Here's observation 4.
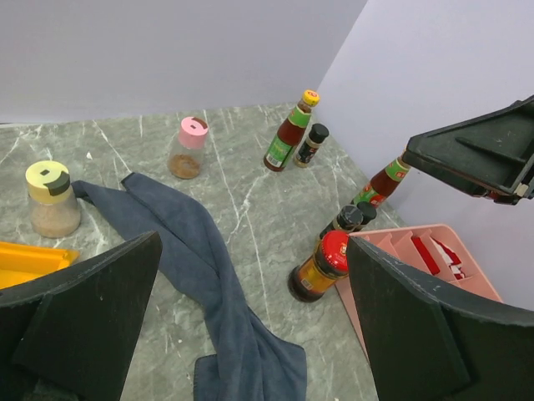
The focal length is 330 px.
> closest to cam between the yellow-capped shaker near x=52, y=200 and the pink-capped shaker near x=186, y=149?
The yellow-capped shaker sits closer.
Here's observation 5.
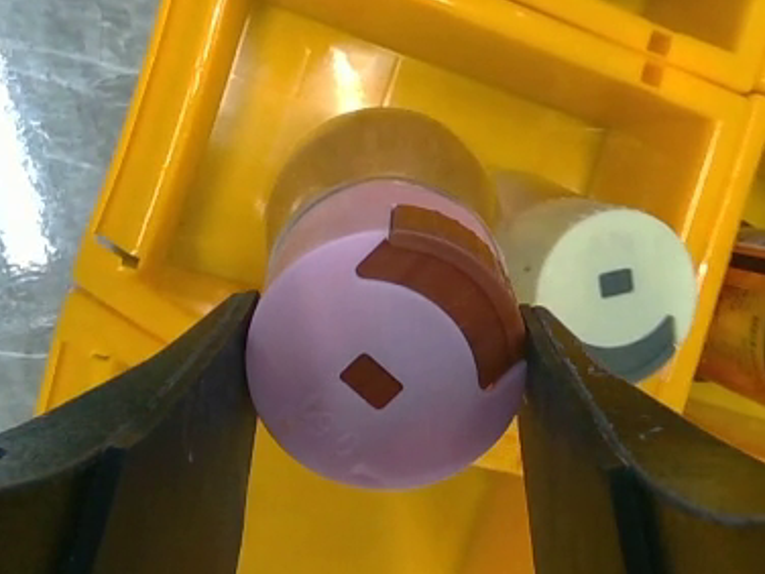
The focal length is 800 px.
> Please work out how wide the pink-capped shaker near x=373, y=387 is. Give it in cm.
I'd say 4.1 cm.
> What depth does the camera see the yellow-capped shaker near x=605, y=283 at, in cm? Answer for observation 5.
Approximately 20.3 cm.
